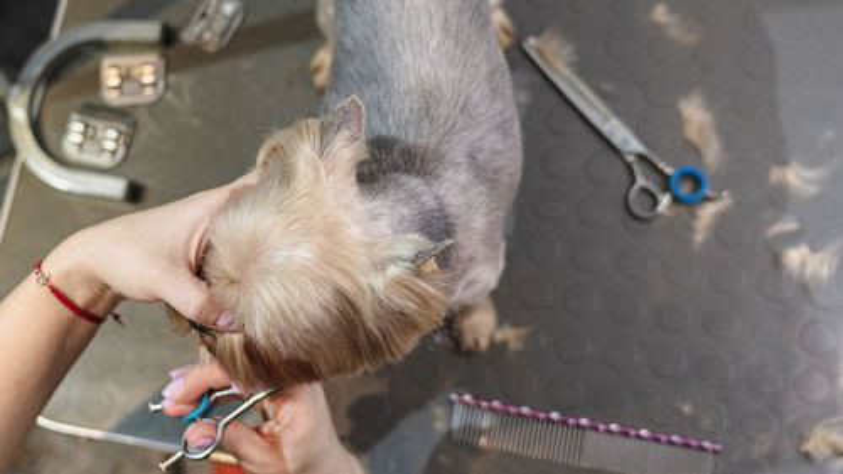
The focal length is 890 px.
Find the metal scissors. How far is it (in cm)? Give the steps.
Pixel: (628, 147)
Opposite edges: (523, 43), (698, 203)
Size in the image = √((698 - 523)² + (203 - 43)²) = 237 px
Real size ≈ 18.3 cm
Depth = focal length · real size / size in the image = 890 · 18.3 / 237 = 68.7 cm
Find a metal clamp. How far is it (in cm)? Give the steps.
Pixel: (32, 105)
Opposite edges: (48, 183), (95, 22)
Size in the image = √((95 - 48)² + (183 - 22)²) = 168 px
Real size ≈ 13.5 cm
Depth = focal length · real size / size in the image = 890 · 13.5 / 168 = 71.5 cm
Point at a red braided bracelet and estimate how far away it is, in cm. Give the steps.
Pixel: (64, 299)
Opposite edges: (36, 272), (102, 323)
Size in the image = √((102 - 36)² + (323 - 272)²) = 83 px
Real size ≈ 4.8 cm
Depth = focal length · real size / size in the image = 890 · 4.8 / 83 = 51.5 cm
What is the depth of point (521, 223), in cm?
69.2
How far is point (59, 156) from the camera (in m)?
0.714
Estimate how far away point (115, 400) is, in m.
0.666
